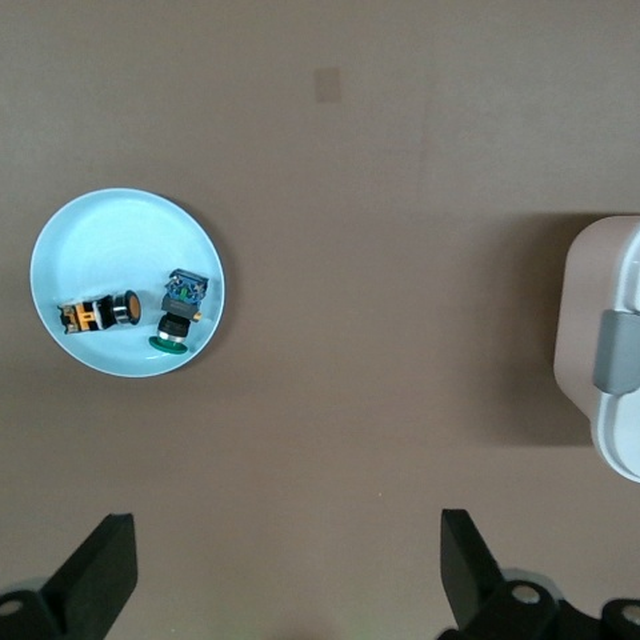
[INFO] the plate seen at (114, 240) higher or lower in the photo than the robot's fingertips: Higher
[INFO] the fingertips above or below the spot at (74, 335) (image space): Below
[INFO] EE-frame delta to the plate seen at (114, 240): Left by 20 cm; up by 12 cm; forward by 35 cm
